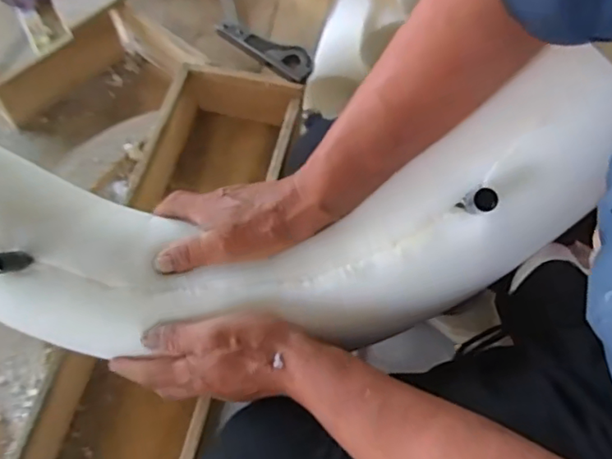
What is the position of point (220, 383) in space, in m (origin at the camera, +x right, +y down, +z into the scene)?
(-0.064, 0.115, 0.420)

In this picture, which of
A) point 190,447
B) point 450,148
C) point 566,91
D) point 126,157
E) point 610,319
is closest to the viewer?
point 610,319

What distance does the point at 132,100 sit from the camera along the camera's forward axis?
77.4 centimetres

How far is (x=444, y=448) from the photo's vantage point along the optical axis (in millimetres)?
343

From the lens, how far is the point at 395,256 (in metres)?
0.429

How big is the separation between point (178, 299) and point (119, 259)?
0.193 ft

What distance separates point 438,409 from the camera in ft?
1.229

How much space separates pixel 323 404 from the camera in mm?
384

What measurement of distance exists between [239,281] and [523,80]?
0.253m

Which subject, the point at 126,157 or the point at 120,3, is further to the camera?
the point at 120,3

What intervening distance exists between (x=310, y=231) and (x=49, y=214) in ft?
0.713

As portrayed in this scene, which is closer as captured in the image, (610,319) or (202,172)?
(610,319)

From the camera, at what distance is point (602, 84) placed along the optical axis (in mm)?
375

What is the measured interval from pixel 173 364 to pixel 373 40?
60.8cm

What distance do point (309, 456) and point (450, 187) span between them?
0.219 m

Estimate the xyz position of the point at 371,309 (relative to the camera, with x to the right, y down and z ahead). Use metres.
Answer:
(0.051, 0.063, 0.444)

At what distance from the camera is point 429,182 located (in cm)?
42.4

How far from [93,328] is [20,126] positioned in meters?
0.388

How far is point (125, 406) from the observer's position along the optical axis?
561 mm

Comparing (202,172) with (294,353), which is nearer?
(294,353)

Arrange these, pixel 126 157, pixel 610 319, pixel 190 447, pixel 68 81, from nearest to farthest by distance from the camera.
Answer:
pixel 610 319 < pixel 190 447 < pixel 126 157 < pixel 68 81

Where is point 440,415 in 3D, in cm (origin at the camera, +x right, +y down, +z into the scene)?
(8.6, 12.0, 36.7)

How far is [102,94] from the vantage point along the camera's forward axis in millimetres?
763
